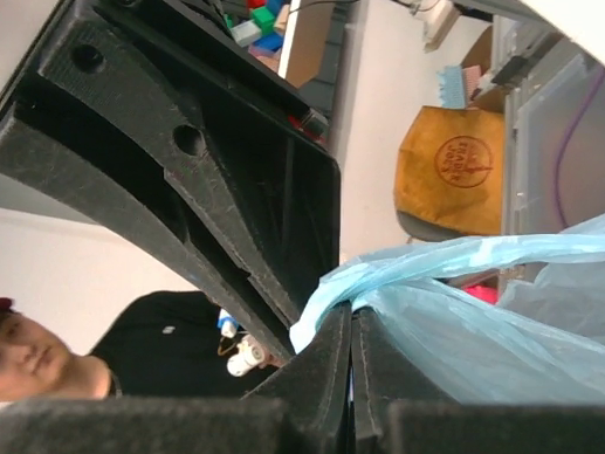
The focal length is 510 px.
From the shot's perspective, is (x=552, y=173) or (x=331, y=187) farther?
(x=552, y=173)

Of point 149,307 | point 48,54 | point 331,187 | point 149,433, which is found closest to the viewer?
point 149,433

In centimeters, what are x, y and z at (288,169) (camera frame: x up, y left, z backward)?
(2.0, 0.4, -18.1)

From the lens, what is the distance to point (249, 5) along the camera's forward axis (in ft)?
8.32

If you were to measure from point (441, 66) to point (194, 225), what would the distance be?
8.243 feet

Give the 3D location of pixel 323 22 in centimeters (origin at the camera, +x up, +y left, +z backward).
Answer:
(37.7, -4.1, -94.7)

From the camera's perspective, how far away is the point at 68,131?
162 mm

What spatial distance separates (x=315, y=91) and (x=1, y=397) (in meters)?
1.75

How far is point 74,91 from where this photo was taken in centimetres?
15.0

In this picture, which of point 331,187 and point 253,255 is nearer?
point 253,255

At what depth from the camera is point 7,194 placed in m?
2.15

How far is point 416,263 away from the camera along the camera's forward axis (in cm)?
14.4

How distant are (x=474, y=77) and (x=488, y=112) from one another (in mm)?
1035

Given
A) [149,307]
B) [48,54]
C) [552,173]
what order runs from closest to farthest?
[48,54], [552,173], [149,307]

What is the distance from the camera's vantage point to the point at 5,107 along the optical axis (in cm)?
16.2

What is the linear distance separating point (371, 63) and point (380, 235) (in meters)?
0.84

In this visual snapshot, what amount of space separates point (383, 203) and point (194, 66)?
2.13 meters

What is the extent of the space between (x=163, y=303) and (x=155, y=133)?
1.14m

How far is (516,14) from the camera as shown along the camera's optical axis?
0.64 metres

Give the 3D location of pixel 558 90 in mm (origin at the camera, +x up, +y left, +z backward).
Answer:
(216, -406, -766)

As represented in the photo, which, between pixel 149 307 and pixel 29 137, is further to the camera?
pixel 149 307

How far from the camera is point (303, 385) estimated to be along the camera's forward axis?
8.2 cm

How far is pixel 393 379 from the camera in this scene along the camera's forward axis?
0.270 ft
